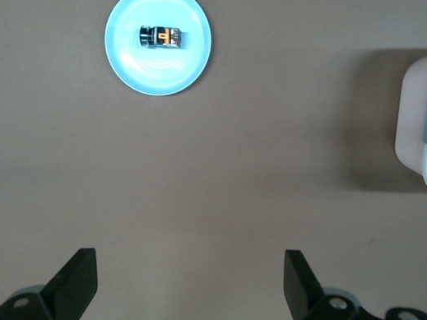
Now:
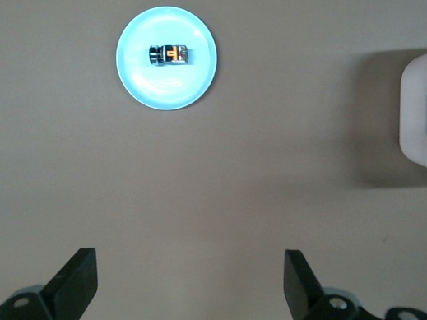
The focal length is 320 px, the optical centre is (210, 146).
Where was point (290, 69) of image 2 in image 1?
[288, 61]
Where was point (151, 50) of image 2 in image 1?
[142, 31]
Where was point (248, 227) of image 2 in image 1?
[233, 221]
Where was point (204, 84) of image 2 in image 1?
[196, 70]
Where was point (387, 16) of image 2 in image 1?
[394, 12]
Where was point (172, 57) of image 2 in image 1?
[163, 40]
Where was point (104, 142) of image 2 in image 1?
[89, 125]
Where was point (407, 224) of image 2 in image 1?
[395, 229]
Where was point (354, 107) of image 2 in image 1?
[351, 105]
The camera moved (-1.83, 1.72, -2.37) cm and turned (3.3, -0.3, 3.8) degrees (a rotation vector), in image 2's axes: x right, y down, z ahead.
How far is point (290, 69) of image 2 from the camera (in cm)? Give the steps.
Match in image 1: (288, 61)
Lens distortion: small
With the camera's turn undone = (288, 61) rotated by (-3.3, 0.3, -3.8) degrees = (284, 75)
Shift in x = 284 - 290 = -6 px, too small to triangulate
Depth by eye ≈ 59.2 cm
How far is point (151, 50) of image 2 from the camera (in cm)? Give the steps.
Match in image 1: (142, 31)
Lens distortion: small
With the camera's turn undone = (142, 31) rotated by (-3.3, 0.3, -3.8) degrees = (138, 56)
Shift in x = 138 - 151 = -13 px
Pixels from centre = 138 - 210 = -72 px
Depth = (focal length · move right - pixels from centre · move ahead) / shift = (320 · (-1.83) - (-72) · (-2.37)) / (-13) = (-585.6 - 170.64) / (-13) = -756.24 / (-13) = 58.2 cm
